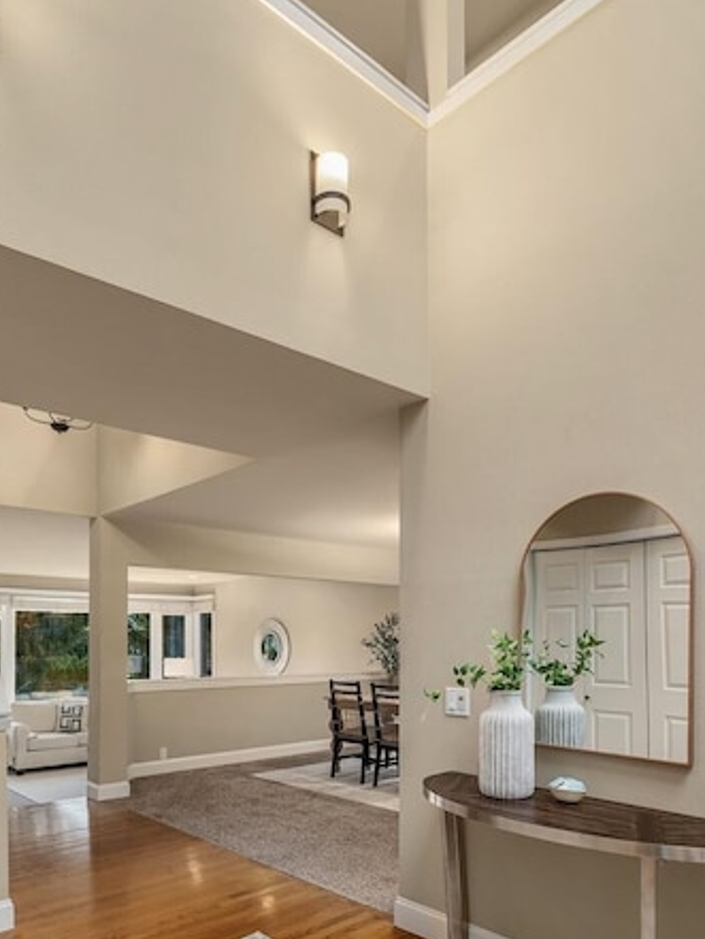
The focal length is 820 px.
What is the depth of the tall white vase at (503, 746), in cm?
285.9
